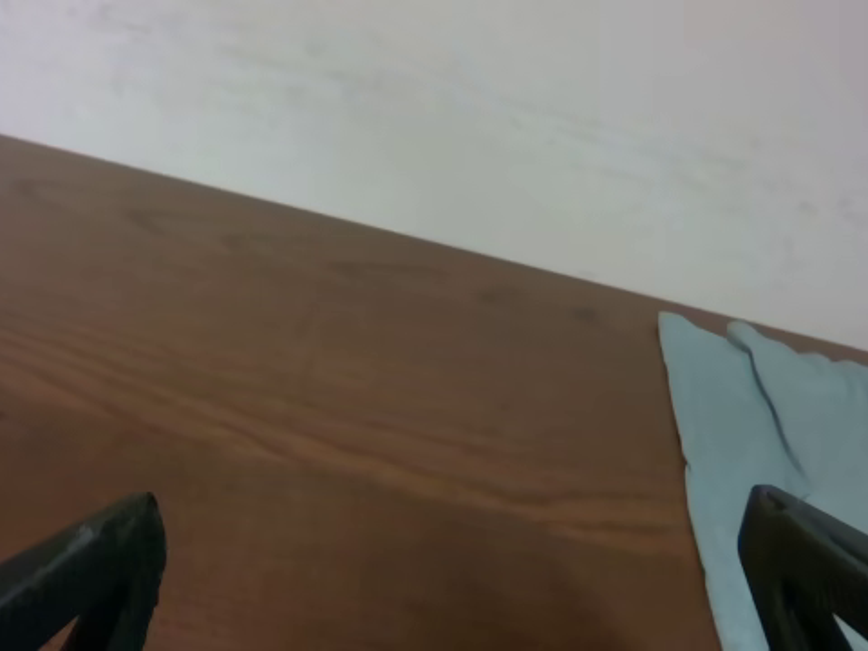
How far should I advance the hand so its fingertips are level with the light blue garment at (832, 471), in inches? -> 10.3
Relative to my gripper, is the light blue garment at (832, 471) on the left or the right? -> right
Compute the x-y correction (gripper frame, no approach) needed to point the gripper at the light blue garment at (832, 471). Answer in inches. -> 10.7 to the right / 7.7 down
